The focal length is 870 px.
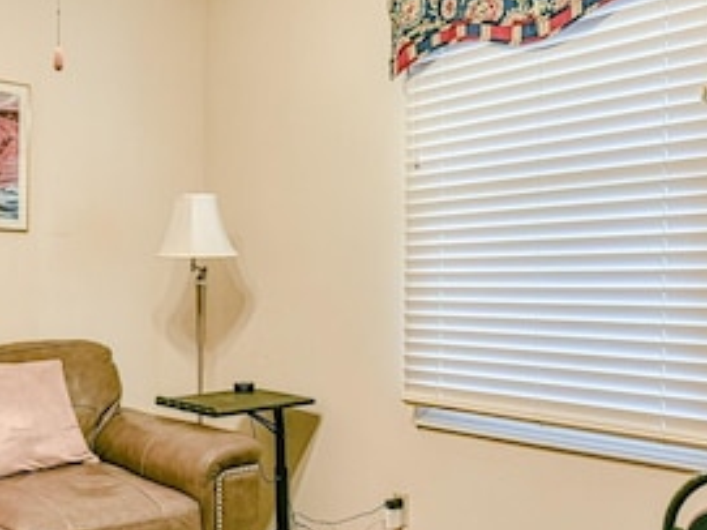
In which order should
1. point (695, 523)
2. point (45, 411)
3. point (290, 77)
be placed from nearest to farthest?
point (695, 523) → point (45, 411) → point (290, 77)

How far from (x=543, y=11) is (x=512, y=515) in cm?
153

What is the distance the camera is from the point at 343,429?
3337mm

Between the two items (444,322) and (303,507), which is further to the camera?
(303,507)

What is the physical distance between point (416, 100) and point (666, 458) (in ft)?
4.75

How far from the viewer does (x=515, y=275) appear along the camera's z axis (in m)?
2.75

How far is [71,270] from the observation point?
3.64 m

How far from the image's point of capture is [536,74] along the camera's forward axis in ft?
8.88

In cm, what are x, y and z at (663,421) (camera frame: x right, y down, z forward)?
(83, 43, 236)

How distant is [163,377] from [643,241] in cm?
231

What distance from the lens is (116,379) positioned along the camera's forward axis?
11.3ft

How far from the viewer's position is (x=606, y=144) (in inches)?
99.8

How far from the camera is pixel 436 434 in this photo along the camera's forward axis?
117 inches

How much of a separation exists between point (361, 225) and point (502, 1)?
956mm

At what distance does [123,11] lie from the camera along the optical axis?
3.85 meters

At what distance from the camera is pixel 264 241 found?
3.74 m

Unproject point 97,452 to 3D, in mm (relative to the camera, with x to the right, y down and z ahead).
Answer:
(-979, 719, 3227)

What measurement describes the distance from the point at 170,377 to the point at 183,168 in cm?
98

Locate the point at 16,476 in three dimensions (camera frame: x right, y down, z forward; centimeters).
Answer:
(-114, 71, 282)

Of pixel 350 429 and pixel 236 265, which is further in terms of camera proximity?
pixel 236 265

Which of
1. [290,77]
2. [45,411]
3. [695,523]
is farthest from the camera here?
[290,77]

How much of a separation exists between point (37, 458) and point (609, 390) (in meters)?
1.88

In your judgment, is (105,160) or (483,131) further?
(105,160)
